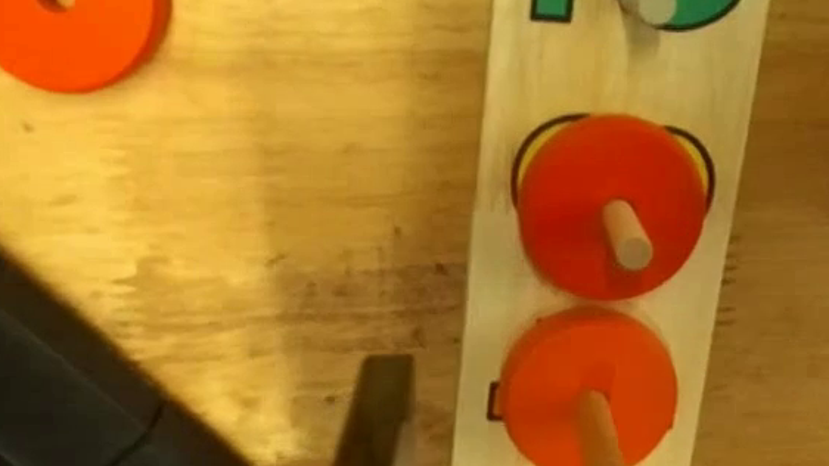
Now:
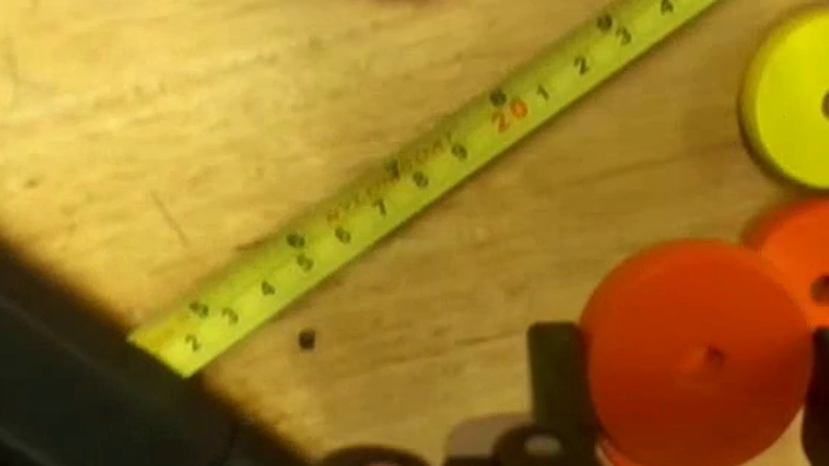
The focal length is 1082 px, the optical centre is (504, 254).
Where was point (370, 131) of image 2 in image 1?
out of view
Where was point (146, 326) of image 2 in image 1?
out of view
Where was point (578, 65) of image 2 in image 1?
out of view
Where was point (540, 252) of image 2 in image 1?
out of view
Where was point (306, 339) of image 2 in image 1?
out of view
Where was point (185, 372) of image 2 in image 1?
out of view
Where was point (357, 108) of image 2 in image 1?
out of view
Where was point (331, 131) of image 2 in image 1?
out of view
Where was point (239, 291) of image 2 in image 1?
out of view
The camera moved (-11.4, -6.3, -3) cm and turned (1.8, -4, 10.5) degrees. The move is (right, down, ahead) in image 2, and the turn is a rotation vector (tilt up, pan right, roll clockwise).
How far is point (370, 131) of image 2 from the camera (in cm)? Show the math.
Same point in image 1: out of view, so can't triangulate
Estimated depth: about 22.5 cm
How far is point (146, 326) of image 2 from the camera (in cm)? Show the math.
Same point in image 1: out of view, so can't triangulate
Estimated depth: about 22.7 cm
